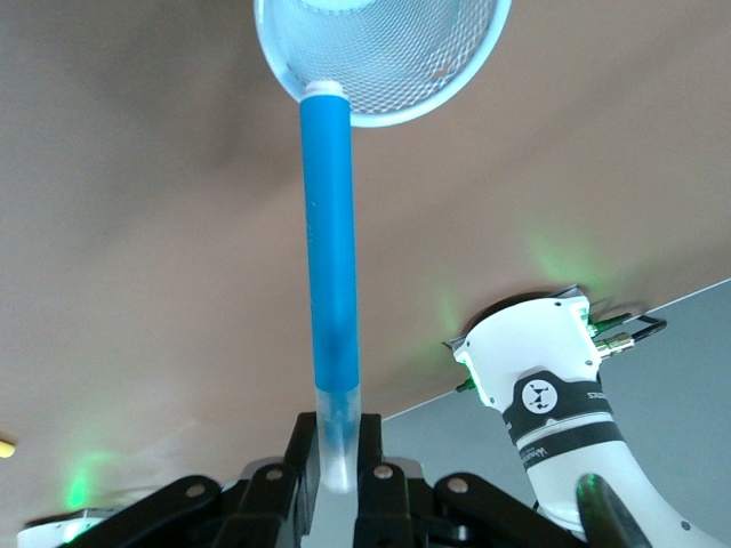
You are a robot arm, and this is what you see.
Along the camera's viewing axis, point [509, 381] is 517 millimeters out.
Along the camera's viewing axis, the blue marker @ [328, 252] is 131 millimeters out.
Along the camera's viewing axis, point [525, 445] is 487 millimeters out.
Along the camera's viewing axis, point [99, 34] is 222 millimeters out.
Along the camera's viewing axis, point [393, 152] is 320 millimeters out.
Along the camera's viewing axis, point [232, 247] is 368 millimeters out.
